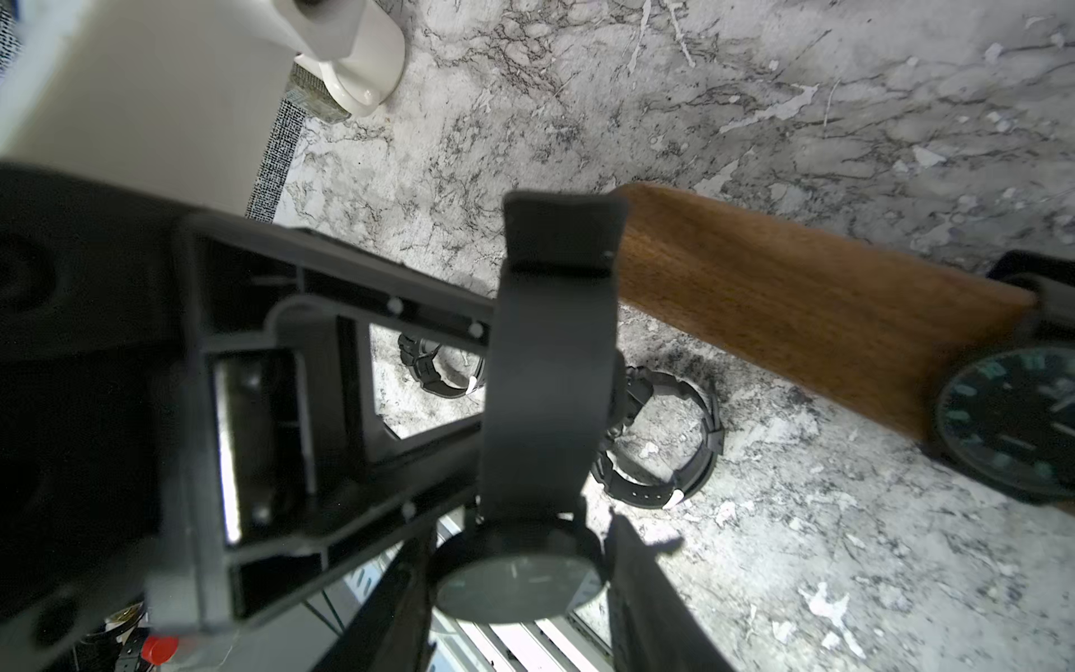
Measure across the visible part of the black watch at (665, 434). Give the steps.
True span ≈ 7.3 cm
Opposite edges: (640, 507), (685, 380)
Apparent span = √((685 - 640)² + (507 - 380)²) = 135 px
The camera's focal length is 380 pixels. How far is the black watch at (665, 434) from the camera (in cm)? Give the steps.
Distance = focal length · true span / apparent span = 380 · 7.3 / 135 = 20.5 cm
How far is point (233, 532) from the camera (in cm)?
6.0
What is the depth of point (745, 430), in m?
0.208
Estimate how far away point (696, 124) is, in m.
0.238
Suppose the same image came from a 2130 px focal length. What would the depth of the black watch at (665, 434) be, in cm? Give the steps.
Distance = focal length · true span / apparent span = 2130 · 7.3 / 135 = 115.2 cm
